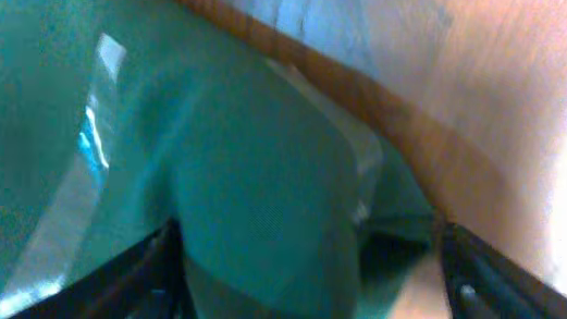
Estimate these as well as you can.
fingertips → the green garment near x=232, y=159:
35 mm
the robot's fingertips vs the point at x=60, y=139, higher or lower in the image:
lower
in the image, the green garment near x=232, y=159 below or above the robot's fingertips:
above
